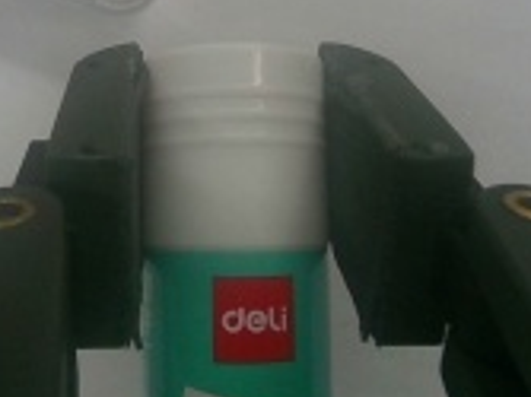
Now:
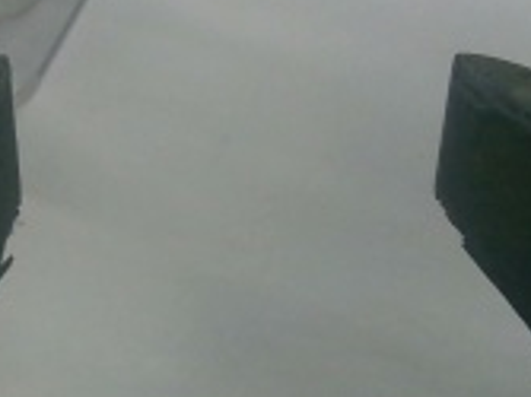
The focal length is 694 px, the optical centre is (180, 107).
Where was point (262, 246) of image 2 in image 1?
hidden
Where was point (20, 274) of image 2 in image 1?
hidden
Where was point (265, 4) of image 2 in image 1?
out of view
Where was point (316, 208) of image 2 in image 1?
[492, 146]
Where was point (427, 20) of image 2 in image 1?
out of view
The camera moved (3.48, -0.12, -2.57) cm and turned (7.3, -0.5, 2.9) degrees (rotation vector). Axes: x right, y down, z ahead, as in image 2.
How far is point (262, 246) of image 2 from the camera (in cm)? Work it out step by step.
In image 1: hidden, so can't triangulate
Depth ≈ 16.5 cm
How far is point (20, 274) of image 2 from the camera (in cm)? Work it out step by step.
In image 1: hidden, so can't triangulate
Depth ≈ 16.6 cm
